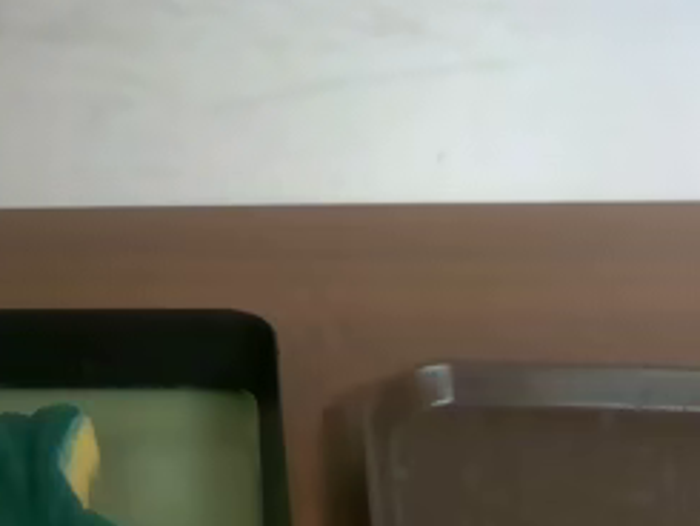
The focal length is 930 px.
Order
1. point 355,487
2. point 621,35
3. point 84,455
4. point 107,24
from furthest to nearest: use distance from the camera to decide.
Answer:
1. point 621,35
2. point 107,24
3. point 355,487
4. point 84,455

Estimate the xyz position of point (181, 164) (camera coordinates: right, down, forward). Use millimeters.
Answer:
(-113, -66, 614)

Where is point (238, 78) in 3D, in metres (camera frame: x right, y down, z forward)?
(-0.072, -0.117, 0.594)

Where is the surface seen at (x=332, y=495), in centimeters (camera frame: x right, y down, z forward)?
(-0.8, 9.3, 37.0)

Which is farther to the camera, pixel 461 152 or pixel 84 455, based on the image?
pixel 461 152

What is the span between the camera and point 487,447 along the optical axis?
0.404m

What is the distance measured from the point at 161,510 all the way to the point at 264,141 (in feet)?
1.049

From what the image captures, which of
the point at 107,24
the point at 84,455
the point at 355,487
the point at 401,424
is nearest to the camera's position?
the point at 84,455

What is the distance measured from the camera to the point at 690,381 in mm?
444

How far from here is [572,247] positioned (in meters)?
0.596

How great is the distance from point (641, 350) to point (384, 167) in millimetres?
216

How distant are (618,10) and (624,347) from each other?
8.97 inches

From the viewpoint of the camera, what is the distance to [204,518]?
0.345 m

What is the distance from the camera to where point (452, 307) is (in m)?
0.519

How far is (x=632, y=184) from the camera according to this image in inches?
26.10

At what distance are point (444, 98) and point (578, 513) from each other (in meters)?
0.320

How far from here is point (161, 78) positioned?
587mm

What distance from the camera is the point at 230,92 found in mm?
597

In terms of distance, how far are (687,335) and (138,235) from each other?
1.042ft

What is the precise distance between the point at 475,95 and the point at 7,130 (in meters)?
0.303

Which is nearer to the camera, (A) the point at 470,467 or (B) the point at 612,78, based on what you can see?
(A) the point at 470,467

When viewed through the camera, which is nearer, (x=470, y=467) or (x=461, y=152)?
(x=470, y=467)

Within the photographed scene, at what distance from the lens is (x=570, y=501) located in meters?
0.376
